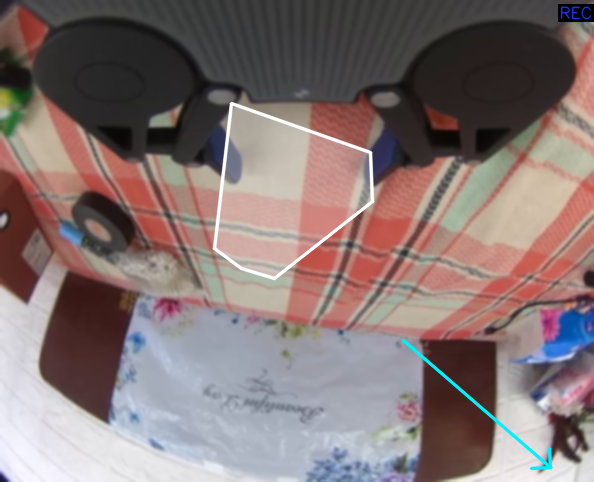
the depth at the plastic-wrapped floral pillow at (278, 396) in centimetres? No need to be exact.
34
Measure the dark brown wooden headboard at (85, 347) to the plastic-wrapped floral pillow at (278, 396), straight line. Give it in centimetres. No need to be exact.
34
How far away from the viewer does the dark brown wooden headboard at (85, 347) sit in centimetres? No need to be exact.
34
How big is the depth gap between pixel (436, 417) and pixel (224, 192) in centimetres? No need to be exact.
15
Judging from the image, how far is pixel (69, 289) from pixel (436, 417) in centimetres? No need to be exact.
68
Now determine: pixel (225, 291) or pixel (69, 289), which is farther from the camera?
pixel (69, 289)
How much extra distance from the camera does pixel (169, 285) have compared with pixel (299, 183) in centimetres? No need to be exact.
10
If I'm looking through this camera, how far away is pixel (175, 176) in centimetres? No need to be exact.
17
